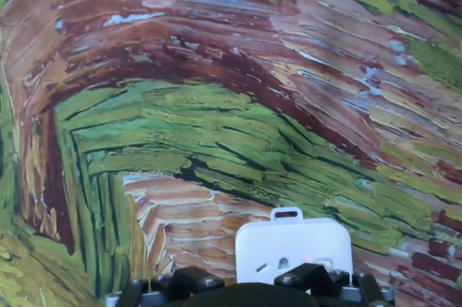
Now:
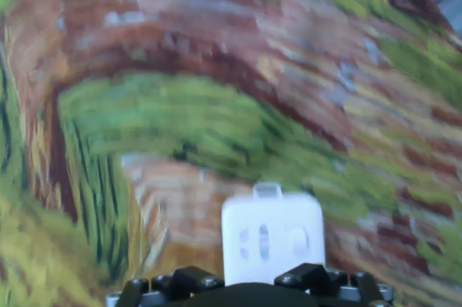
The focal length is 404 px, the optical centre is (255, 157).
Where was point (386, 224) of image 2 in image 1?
[422, 253]
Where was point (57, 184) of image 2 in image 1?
[53, 205]
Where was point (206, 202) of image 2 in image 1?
[218, 228]
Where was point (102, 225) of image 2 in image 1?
[101, 251]
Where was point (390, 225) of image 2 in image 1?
[427, 254]
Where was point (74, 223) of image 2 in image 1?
[71, 250]
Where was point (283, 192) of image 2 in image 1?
[305, 217]
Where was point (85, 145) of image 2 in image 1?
[84, 162]
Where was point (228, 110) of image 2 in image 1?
[241, 122]
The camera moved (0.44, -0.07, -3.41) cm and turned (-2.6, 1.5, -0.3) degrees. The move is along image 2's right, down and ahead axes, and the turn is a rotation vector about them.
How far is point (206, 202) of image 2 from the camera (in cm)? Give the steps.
In image 1: (218, 228)
Lens distortion: small
Corrected for the turn = (218, 228) rotated by (2.6, -1.5, 0.3) degrees = (207, 209)
Parallax in y = 209 - 202 = 7 px, too small to triangulate
Depth: about 32.2 cm
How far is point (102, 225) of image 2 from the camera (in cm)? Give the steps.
In image 1: (101, 251)
Lens distortion: small
Corrected for the turn = (101, 251) rotated by (2.6, -1.5, 0.3) degrees = (90, 232)
Parallax in x = 90 - 102 = -12 px
Pixels from centre = 90 - 255 = -165 px
Depth = (focal length * move right - pixels from centre * move ahead) / parallax = (404 * 0.44 - (-165) * (-3.41)) / (-12) = (177.76 - 562.65) / (-12) = -384.89 / (-12) = 32.1 cm
